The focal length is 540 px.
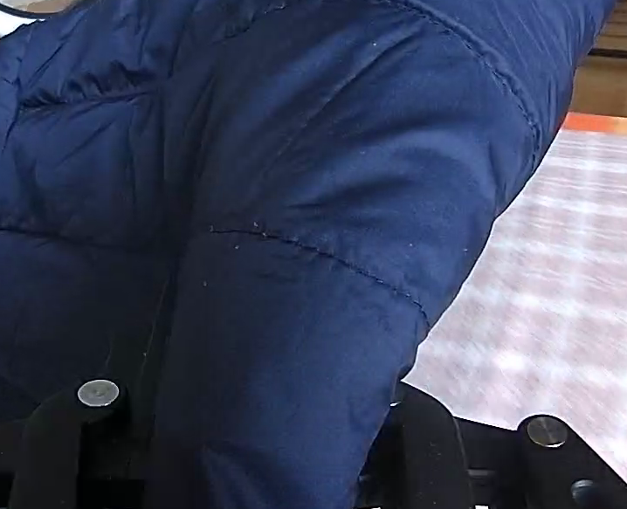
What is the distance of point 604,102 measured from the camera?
0.766 meters

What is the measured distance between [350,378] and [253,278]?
2.4cm

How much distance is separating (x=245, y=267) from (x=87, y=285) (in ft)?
0.290

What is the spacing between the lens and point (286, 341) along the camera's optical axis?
0.087 metres

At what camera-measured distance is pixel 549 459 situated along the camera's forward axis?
7.6 cm

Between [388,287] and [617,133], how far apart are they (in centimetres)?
33.4

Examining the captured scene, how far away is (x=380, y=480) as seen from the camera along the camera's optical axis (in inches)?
3.38

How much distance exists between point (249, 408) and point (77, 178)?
131mm

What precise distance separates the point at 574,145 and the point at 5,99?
351 mm

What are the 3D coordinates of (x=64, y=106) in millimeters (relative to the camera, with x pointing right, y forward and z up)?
(-96, 186, 55)

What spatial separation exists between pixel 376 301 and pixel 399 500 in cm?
3.6

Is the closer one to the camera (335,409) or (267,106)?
(335,409)

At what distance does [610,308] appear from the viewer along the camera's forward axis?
0.273 meters

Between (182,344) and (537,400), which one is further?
(537,400)

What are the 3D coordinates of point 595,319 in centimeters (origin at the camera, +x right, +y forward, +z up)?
(15.9, 27.3, -4.3)

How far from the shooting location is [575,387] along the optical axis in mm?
255

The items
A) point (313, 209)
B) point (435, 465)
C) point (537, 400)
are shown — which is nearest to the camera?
point (435, 465)

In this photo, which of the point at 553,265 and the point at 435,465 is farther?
the point at 553,265

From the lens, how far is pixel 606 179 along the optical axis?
0.323 meters

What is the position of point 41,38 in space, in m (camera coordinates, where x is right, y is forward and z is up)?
(-0.110, 0.184, 0.085)

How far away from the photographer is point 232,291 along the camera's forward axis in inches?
3.72

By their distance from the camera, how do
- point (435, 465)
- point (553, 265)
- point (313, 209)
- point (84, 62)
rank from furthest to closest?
point (553, 265) > point (84, 62) > point (313, 209) > point (435, 465)

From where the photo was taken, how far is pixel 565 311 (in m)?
0.282
